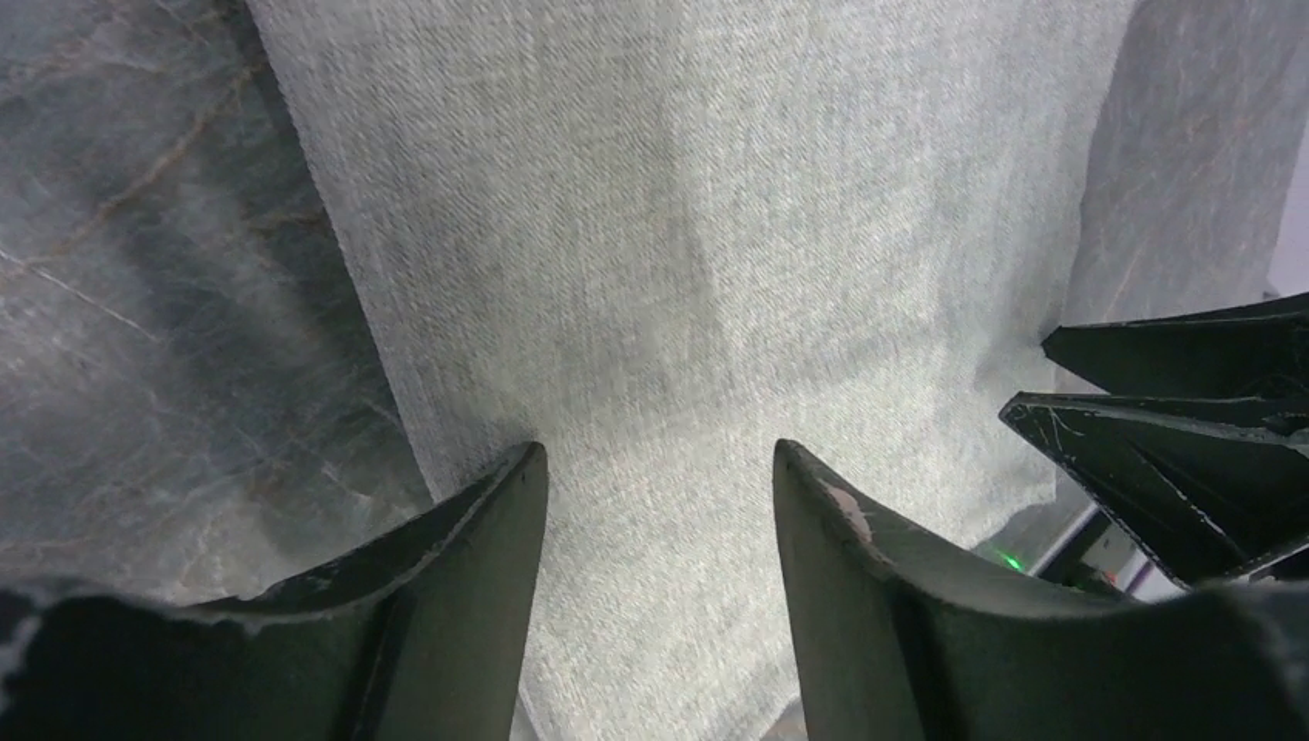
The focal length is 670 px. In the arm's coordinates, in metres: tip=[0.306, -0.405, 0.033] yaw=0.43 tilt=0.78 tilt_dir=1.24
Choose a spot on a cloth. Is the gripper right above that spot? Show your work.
Cloth: pixel (701, 212)
Spot straight below the gripper: (615, 428)
Offset right in the image ≈ 0.023 m
Offset up in the image ≈ 0.050 m
Image right, in the arm's axes = (cos(yaw), sin(yaw)) = (cos(0.43), sin(0.43)) = (0.909, 0.417)
Image up, in the arm's axes = (-sin(yaw), cos(yaw)) = (-0.417, 0.909)
Move = offset right × image right + offset up × image up = 0.023 × (0.909, 0.417) + 0.050 × (-0.417, 0.909) = (0.000, 0.055) m
Target = tip + move = (0.306, -0.405) + (0.000, 0.055) = (0.306, -0.350) m
Length of the move = √(0.000² + 0.055²) = 0.055 m
Lined up (within 0.02 m)? 0.055 ≥ 0.02, so no
